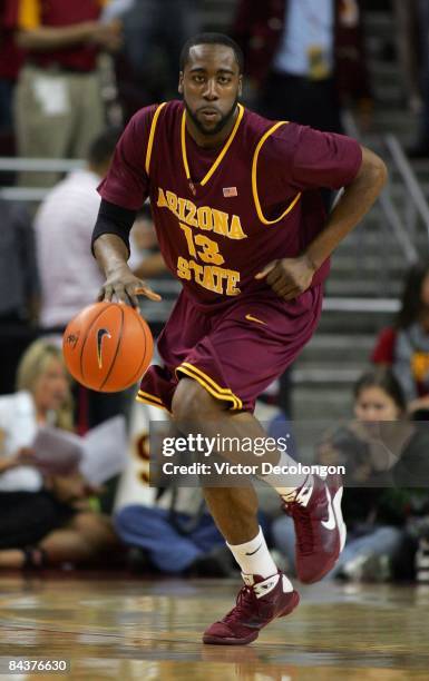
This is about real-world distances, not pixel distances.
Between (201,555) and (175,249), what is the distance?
226 inches

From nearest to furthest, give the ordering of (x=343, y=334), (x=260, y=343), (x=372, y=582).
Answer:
(x=260, y=343), (x=372, y=582), (x=343, y=334)

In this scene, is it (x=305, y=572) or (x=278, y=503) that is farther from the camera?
(x=278, y=503)

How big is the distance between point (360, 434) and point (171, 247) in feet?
17.0

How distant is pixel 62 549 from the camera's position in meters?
17.3

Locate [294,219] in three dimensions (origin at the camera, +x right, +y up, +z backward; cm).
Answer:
(30, 45, -1102)

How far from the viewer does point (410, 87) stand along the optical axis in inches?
1008

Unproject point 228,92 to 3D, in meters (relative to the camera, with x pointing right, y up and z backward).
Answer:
(0.05, 0.88, -10.48)

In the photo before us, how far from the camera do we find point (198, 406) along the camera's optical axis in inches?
405

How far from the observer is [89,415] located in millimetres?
18388

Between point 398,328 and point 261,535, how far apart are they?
22.6 feet

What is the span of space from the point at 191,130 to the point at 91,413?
7737mm

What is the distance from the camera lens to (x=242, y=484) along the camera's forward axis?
1050 centimetres

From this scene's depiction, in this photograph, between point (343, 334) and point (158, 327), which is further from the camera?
point (343, 334)

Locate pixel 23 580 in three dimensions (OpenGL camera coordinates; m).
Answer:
(-1.03, -1.29, -15.84)

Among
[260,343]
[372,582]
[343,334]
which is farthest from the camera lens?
[343,334]

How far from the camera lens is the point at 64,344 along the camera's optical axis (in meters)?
10.6

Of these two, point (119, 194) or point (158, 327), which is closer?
point (119, 194)

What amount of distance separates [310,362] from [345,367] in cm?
27

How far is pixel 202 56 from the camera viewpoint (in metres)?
10.4

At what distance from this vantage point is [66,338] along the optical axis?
34.8 ft

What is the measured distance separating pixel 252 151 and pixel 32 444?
652cm

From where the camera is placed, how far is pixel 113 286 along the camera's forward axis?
10489 mm
